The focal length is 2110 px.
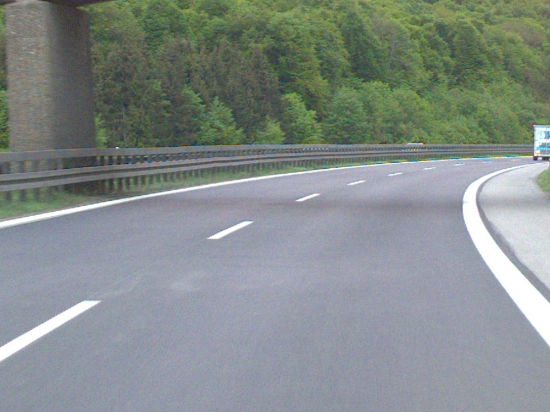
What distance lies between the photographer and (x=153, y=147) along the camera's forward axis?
181 feet

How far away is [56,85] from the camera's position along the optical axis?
153ft

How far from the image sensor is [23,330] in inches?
645

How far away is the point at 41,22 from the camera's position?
46553 millimetres

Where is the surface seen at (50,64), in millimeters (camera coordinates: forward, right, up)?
(46561, -4946, 3091)

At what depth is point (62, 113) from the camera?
46.5 m

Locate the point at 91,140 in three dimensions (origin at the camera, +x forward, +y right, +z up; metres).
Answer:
(48.78, -4.23, 1.49)

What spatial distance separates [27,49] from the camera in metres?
46.6

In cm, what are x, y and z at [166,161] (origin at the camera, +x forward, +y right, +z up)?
(5913, -303, 126)

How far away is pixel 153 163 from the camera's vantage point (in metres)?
56.7

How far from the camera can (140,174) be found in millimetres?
51405

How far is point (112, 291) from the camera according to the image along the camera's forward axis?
803 inches
